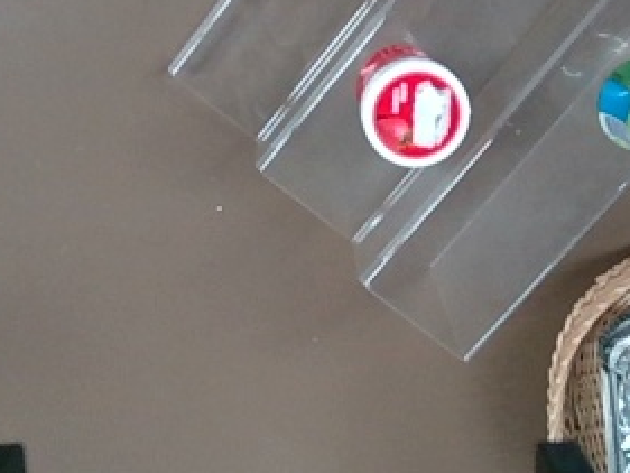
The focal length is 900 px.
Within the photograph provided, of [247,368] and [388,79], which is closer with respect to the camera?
[388,79]

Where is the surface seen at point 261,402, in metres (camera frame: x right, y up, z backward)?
(-0.040, -0.122, -0.678)

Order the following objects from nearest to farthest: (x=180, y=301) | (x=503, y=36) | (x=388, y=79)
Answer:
(x=388, y=79), (x=503, y=36), (x=180, y=301)

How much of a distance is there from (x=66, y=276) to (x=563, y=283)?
35.9cm

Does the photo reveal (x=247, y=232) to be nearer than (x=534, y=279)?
No

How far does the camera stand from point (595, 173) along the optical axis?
55.7 centimetres

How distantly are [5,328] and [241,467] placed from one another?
0.203 m

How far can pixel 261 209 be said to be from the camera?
2.060 ft

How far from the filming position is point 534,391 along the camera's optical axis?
2.245ft

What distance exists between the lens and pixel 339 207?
613mm

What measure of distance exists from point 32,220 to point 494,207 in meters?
0.321

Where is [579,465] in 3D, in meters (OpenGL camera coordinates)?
(0.038, -0.033, -0.131)

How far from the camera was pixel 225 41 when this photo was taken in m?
0.584

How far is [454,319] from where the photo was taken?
58.4 centimetres

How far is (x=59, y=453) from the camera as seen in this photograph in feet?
2.273

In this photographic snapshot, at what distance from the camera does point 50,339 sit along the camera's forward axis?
2.170ft

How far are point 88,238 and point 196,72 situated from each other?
143 millimetres

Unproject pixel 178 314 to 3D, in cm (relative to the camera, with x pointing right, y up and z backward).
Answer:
(-9.8, -5.6, -65.4)

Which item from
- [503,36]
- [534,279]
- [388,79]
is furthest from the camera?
[503,36]

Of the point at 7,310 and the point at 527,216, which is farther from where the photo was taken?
the point at 7,310

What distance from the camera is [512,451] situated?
700 mm

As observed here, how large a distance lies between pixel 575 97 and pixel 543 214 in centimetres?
8.6

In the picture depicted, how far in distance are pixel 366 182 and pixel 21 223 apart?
242mm
